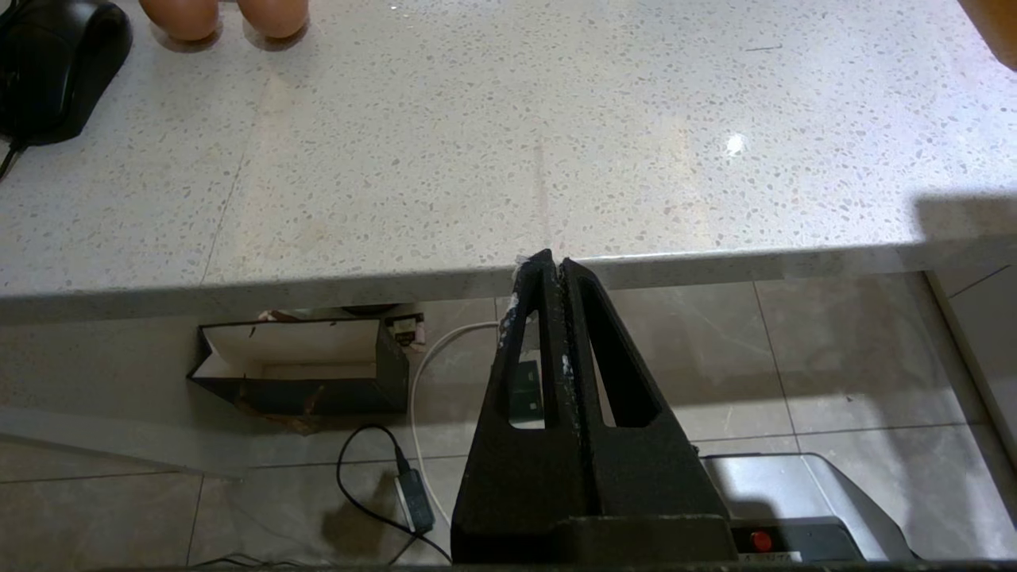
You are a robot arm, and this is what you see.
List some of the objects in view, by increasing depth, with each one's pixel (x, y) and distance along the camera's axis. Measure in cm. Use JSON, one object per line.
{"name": "black computer mouse", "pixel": [58, 58], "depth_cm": 30.4}
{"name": "black open box", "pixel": [326, 368], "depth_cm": 89.7}
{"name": "black power adapter", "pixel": [411, 490], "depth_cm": 100.9}

